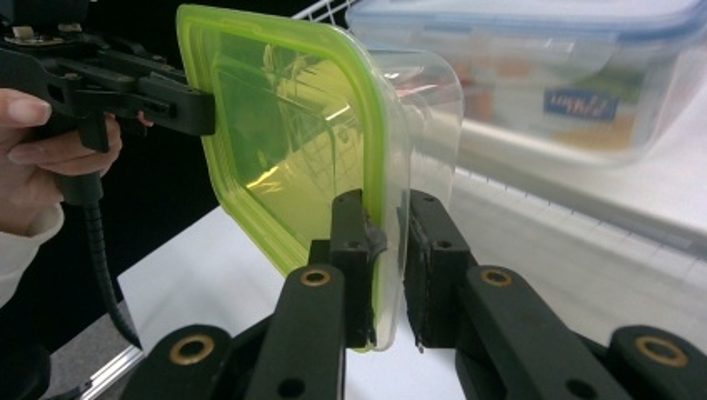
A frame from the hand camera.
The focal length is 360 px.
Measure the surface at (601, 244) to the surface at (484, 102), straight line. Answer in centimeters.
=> About 24.1 cm
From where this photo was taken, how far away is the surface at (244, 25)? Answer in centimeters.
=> About 14.2 cm
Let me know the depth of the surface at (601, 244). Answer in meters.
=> About 0.349 m
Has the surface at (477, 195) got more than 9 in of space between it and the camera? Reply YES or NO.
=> YES
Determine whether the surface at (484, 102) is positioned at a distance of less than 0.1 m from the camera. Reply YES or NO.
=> NO
